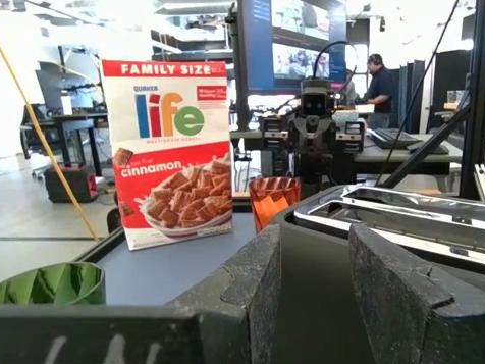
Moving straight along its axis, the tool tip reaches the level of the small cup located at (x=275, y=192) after 39.8 centimetres.
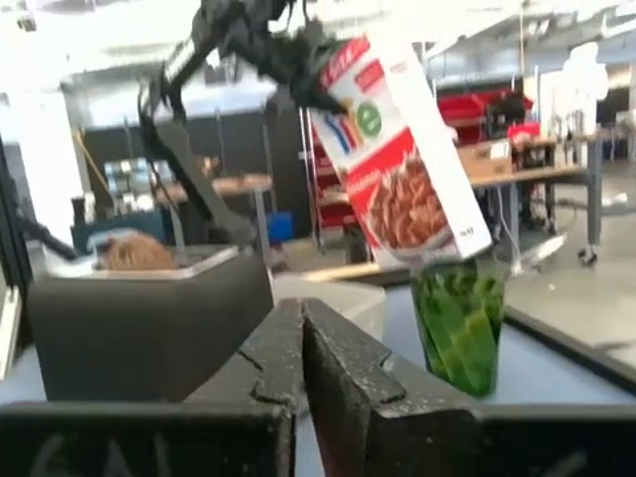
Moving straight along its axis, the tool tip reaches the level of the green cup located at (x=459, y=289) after 28.3 centimetres.
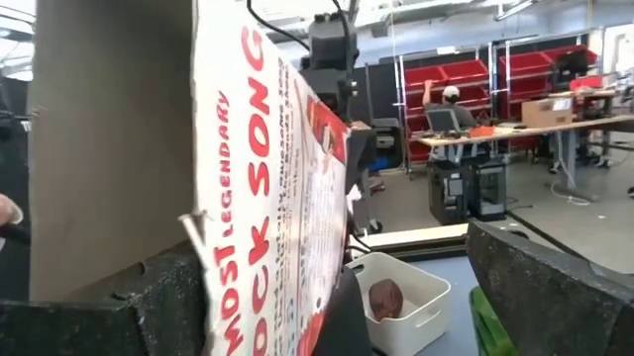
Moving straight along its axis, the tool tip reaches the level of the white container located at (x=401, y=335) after 25.7 centimetres.
